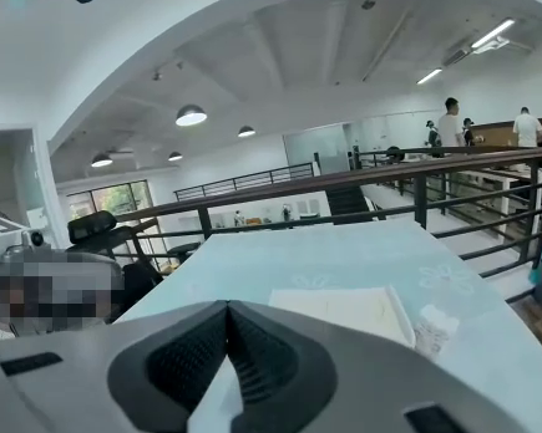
* **greater camera distance (pixel x=188, y=151, pixel x=297, y=329):** pixel x=188, y=151
* **dist pixel x=77, y=208 to pixel x=297, y=329 (meters):** 6.78
* **measured depth of pixel x=338, y=98 (meters):** 5.70
* **depth excess of pixel x=77, y=208 over pixel x=182, y=121 (meters):** 1.13
